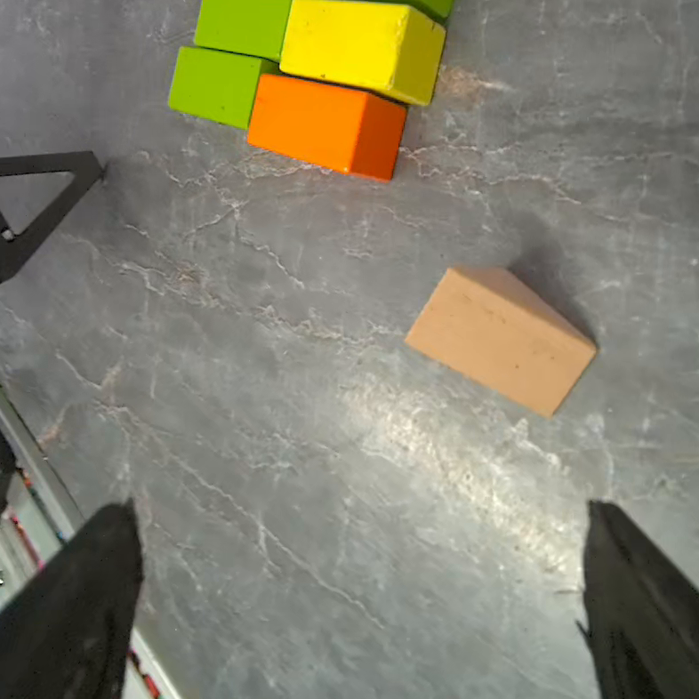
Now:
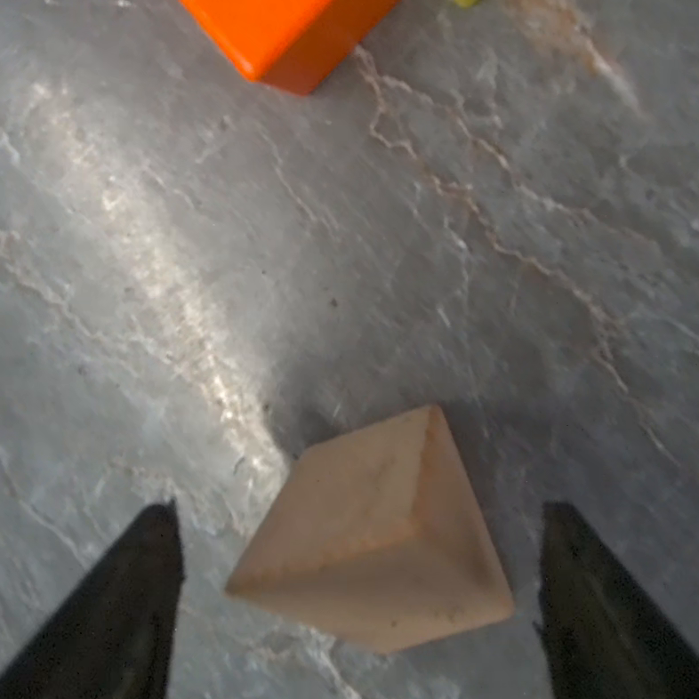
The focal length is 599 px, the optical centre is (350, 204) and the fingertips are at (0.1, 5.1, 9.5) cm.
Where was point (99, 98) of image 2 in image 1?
[322, 238]
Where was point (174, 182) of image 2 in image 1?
[360, 251]
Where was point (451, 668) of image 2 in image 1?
[590, 405]
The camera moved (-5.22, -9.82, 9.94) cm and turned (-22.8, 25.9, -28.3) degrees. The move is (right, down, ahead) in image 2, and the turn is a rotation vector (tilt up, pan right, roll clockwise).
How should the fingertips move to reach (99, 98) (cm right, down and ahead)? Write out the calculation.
Match in image 1: (322, 238)
Lens distortion: small
Corrected for the turn = (322, 238) rotated by (22.8, -25.9, 28.3) degrees = (71, -115)
Shift in y = -115 - 98 = -213 px
Pixels from centre = -115 - 204 = -319 px
Depth = (focal length * move down - pixels from centre * move ahead) / shift = (599 * (-9.82) - (-319) * 9.94) / (-213) = (-5882.18 - (-3170.86)) / (-213) = -2711.32 / (-213) = 12.7 cm
Right of the camera = (x - centre x) * depth / focal length = (99 - 350) * 12.7 / 599 = -5.3 cm
Down from the camera = (y - centre y) * depth / focal length = (98 - 204) * 12.7 / 599 = -2.2 cm
From the fingertips = (right, down, depth) - fingertips = (-5.3, -2.2, 12.7) - (0.1, 5.1, 9.5) = (-5.4, -7.3, 3.2) cm
If I closed now, would that point be between the fingertips? no
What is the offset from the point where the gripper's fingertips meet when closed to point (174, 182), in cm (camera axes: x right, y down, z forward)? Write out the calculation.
Match in image 1: (360, 251)
Lens distortion: small
Corrected for the turn = (360, 251) rotated by (22.8, -25.9, 28.3) degrees = (110, -73)
Shift in y = -73 - 182 = -255 px
Pixels from centre = -73 - 204 = -277 px
Depth = (focal length * move down - pixels from centre * move ahead) / shift = (599 * (-9.82) - (-277) * 9.94) / (-255) = (-5882.18 - (-2753.38)) / (-255) = -3128.8 / (-255) = 12.3 cm
Right of the camera = (x - centre x) * depth / focal length = (174 - 350) * 12.3 / 599 = -3.6 cm
Down from the camera = (y - centre y) * depth / focal length = (182 - 204) * 12.3 / 599 = -0.5 cm
From the fingertips = (right, down, depth) - fingertips = (-3.6, -0.5, 12.3) - (0.1, 5.1, 9.5) = (-3.7, -5.6, 2.8) cm
If I closed now, would that point be between the fingertips? no
